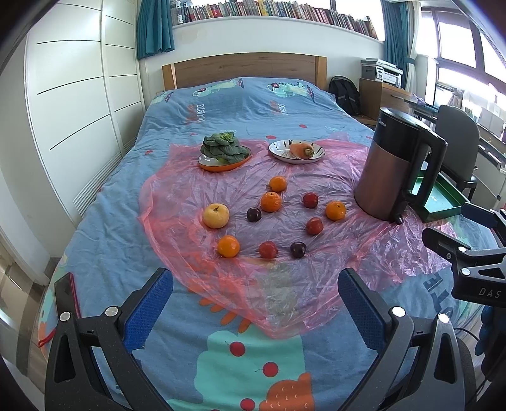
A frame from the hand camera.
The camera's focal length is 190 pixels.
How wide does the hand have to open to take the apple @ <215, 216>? 0.053 m
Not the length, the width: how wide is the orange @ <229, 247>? 0.039 m
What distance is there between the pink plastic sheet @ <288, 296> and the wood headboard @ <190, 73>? 1.897 m
